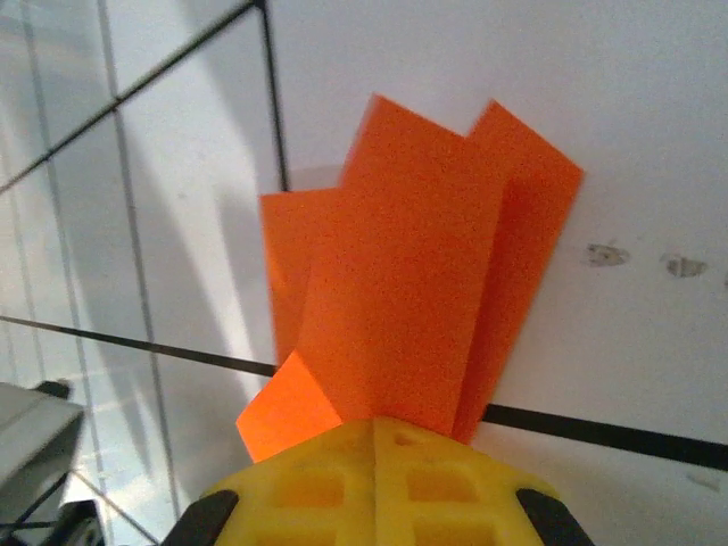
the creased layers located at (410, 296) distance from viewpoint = 8.7 centimeters
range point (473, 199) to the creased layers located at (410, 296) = 2.2 centimeters
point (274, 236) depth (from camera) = 11.9 centimeters
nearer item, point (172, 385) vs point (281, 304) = point (281, 304)
